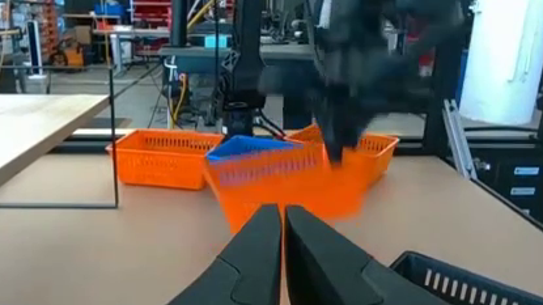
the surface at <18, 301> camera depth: 12.8 in
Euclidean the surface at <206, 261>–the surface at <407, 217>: 9.3 in
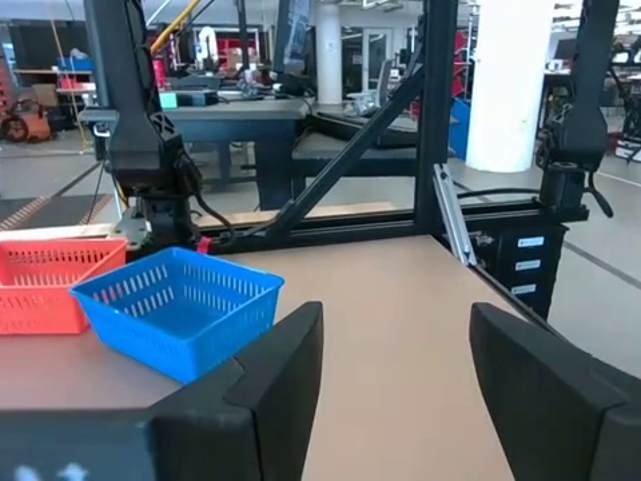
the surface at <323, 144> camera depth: 40.4 in
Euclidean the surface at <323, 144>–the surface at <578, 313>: 57.8 in
